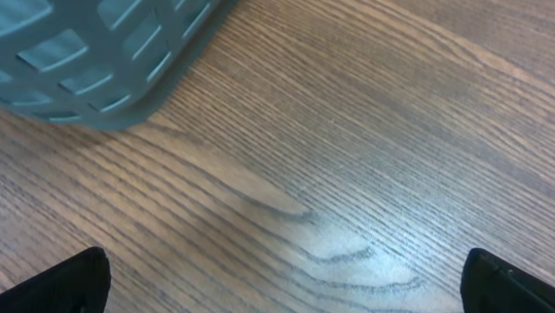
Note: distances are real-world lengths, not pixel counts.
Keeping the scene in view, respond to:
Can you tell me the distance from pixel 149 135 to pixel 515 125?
233 mm

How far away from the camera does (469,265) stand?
3.38 inches

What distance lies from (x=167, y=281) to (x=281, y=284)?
0.063m

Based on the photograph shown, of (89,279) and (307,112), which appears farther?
(307,112)

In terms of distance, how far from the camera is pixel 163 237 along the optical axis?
19.2 centimetres

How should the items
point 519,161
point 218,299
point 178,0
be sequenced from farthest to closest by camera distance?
point 519,161
point 218,299
point 178,0

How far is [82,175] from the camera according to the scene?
20.2cm

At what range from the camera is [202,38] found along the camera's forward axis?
218mm

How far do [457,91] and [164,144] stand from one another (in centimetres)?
19.3

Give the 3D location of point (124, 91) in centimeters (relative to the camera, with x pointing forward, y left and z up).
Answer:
(15.6, 7.2, 3.1)

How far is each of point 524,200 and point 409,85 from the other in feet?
0.318

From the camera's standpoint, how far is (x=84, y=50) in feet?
0.389

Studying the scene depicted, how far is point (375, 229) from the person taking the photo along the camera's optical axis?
192 millimetres

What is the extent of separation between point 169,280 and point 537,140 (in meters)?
0.238

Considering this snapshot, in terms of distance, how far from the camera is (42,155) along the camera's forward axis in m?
0.207

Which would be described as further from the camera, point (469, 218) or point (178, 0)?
point (469, 218)

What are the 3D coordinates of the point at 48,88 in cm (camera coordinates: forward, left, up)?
(12.7, 8.8, 2.6)

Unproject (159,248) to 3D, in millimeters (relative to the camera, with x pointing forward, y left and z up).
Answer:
(190, 66, -52)

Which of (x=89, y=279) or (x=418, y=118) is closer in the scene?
(x=89, y=279)

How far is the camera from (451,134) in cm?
20.8

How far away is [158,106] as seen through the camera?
0.214 m

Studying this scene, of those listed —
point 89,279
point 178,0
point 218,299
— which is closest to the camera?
point 89,279
